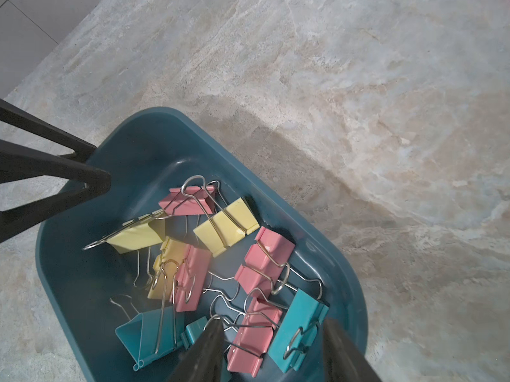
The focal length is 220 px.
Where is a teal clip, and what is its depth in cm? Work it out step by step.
Position in the image: (306, 314)
Edges: (280, 325), (313, 341)
Span in pixels = √((313 − 280)² + (341 − 325)²) = 37 px
Physical span ≈ 2.6 cm
Distance from the camera = focal length × physical span ÷ span in pixels = 220 × 2.6 ÷ 37 = 15.5 cm
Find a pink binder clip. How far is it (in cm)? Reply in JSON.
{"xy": [177, 204], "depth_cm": 21.1}
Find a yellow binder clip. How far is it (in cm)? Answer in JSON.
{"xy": [233, 223], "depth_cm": 19.3}
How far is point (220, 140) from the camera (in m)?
0.244
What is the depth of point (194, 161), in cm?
23.2
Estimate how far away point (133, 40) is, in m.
0.328
